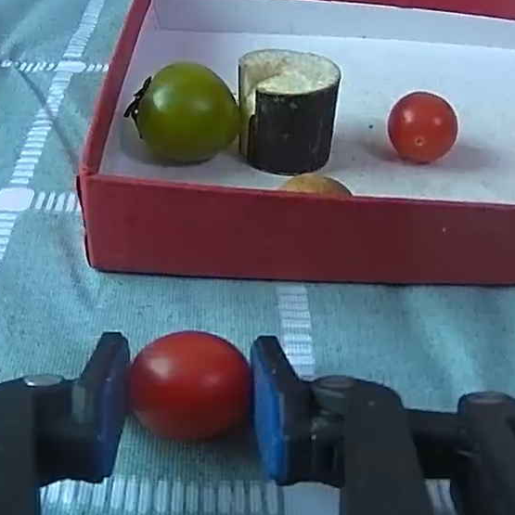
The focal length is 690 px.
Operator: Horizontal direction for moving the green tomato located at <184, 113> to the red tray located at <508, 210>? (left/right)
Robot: Right.
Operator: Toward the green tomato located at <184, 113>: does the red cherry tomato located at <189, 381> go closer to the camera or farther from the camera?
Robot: Farther.
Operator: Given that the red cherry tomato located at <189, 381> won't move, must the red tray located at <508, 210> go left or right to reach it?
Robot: Left.
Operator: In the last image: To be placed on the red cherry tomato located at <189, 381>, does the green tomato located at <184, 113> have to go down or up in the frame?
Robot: Down.
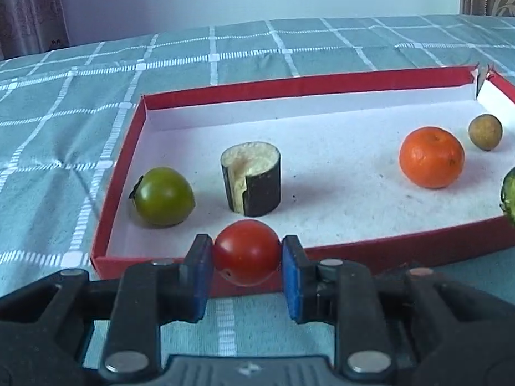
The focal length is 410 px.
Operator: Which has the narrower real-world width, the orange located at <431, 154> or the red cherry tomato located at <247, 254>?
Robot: The red cherry tomato.
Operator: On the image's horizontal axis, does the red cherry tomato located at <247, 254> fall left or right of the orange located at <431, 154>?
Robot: Left.
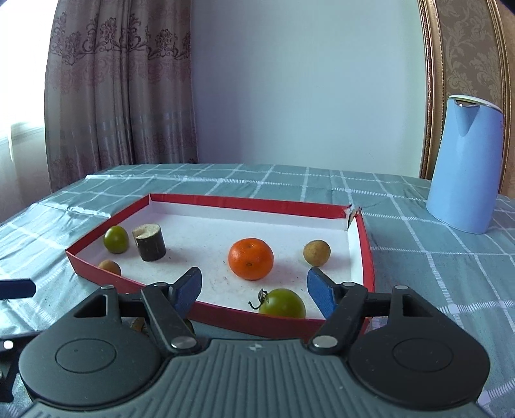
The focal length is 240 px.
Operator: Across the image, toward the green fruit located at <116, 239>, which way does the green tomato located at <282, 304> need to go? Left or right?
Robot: Left.
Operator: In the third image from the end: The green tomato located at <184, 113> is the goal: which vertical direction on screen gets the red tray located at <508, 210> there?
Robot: Up.
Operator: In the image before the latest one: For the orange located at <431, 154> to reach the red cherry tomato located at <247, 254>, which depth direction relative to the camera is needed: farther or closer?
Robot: Closer.
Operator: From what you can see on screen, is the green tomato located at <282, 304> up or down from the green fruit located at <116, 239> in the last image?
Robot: Down.
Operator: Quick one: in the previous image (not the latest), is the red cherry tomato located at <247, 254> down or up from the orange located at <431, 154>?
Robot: Down.
